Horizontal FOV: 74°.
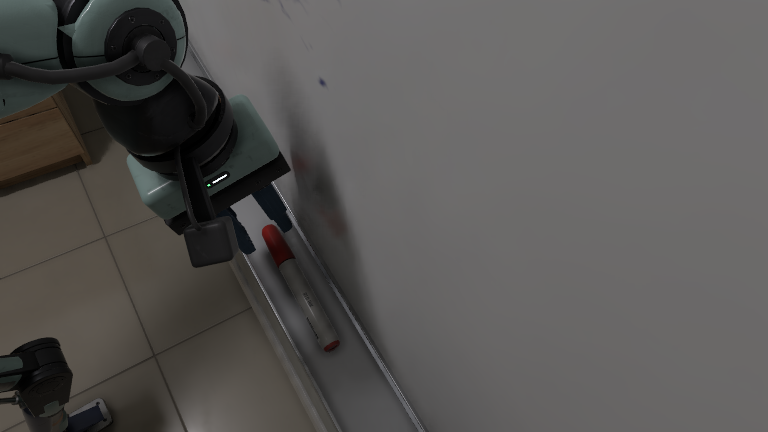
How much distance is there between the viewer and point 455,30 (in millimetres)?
180

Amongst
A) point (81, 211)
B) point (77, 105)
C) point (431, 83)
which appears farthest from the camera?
point (77, 105)

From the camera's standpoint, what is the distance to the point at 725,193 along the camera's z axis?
120mm

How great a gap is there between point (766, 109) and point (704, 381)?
3.30 inches

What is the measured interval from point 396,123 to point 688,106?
14.4 cm

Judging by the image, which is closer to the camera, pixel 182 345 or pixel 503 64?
pixel 503 64

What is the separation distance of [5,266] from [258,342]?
0.735m

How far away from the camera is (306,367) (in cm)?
43.7

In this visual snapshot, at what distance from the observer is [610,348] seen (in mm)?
179

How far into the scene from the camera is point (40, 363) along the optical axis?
35.14 inches

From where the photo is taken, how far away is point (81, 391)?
127.8cm

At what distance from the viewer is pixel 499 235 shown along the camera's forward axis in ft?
0.687

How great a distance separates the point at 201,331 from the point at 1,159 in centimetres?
72.4

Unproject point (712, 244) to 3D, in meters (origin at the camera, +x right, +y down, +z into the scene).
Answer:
(0.082, 0.007, 0.128)

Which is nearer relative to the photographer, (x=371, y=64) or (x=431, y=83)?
(x=431, y=83)

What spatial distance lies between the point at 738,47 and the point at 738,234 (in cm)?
4.4

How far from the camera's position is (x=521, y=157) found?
0.177m

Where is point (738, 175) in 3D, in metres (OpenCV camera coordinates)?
(0.080, -0.009, 0.115)

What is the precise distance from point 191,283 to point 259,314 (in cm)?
25.7

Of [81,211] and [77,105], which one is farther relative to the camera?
[77,105]

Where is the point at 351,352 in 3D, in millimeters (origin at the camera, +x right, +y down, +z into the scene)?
(-29, 122, 457)

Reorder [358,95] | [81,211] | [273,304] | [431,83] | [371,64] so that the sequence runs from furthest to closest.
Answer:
[81,211] → [273,304] → [358,95] → [371,64] → [431,83]

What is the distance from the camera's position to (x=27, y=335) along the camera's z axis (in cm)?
132.9
